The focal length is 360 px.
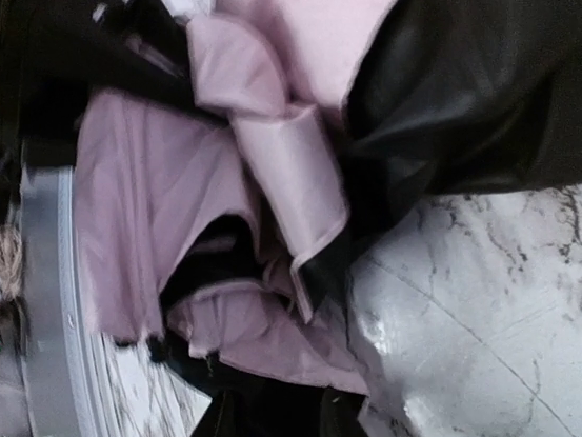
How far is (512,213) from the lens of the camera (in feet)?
0.263

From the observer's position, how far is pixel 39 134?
0.367ft

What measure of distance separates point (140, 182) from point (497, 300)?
9.7 cm

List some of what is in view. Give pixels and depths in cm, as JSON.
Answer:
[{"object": "pink folds", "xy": [262, 341], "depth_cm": 9.7}]

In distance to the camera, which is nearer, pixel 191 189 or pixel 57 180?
pixel 191 189

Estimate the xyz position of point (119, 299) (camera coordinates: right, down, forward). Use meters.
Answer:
(-0.041, 0.020, 0.079)

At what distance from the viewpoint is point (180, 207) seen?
9.1 cm

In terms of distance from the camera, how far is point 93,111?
0.096 metres

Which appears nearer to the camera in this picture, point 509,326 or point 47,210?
point 509,326

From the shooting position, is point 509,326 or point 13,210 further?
point 13,210

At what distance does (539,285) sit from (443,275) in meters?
0.026

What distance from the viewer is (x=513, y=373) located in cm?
7.3

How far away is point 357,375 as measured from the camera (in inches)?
3.85

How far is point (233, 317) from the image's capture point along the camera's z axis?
0.095 m

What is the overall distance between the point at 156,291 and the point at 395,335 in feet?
0.216

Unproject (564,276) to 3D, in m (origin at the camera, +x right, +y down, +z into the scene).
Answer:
(0.066, 0.013, 0.069)

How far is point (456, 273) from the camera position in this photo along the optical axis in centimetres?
8.8

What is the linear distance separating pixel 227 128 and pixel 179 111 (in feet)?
0.052
